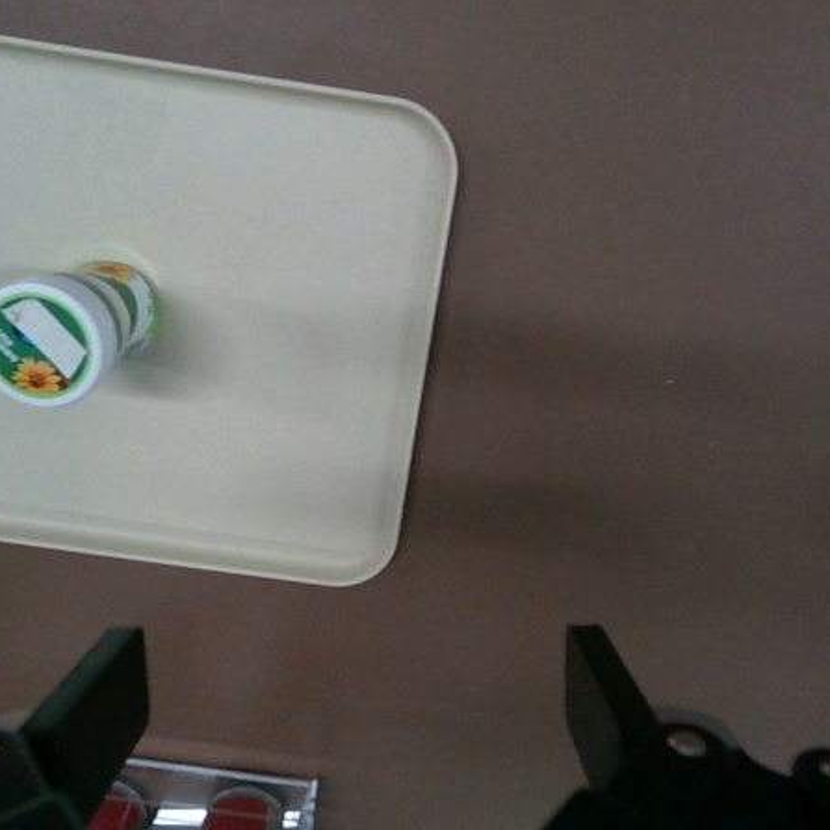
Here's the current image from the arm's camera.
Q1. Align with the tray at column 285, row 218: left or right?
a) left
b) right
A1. a

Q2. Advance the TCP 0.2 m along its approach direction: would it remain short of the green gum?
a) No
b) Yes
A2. a

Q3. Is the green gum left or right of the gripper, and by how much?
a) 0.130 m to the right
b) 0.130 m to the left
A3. b

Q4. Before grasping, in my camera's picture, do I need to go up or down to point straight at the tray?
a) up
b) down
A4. a

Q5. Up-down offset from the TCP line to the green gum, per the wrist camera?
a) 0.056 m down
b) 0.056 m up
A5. b

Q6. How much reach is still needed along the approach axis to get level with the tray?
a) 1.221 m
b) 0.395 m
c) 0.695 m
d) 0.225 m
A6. d

